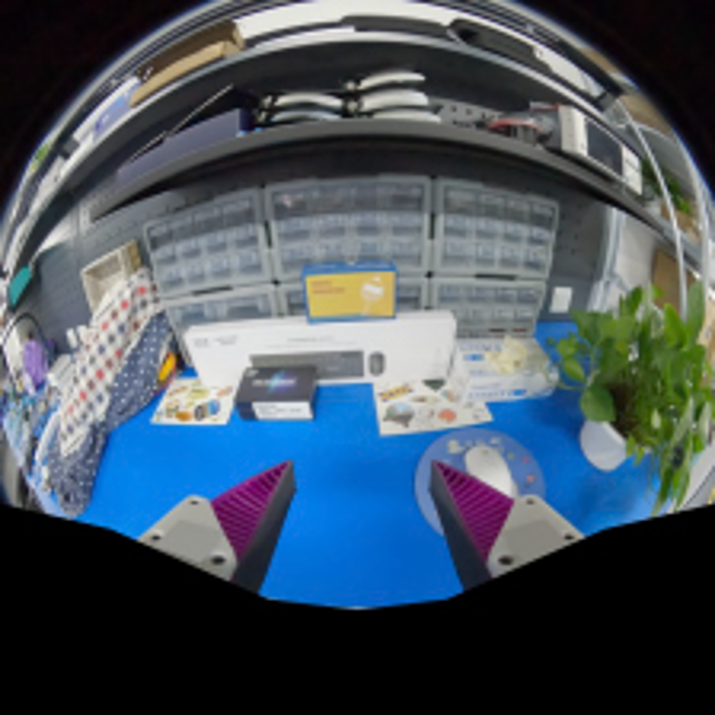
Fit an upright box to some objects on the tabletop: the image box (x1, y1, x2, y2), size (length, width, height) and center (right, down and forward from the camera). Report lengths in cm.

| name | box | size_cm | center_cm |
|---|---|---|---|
| small black box | [236, 367, 316, 421] | [13.9, 8.8, 5.4] | [-14.4, 7.1, 49.8] |

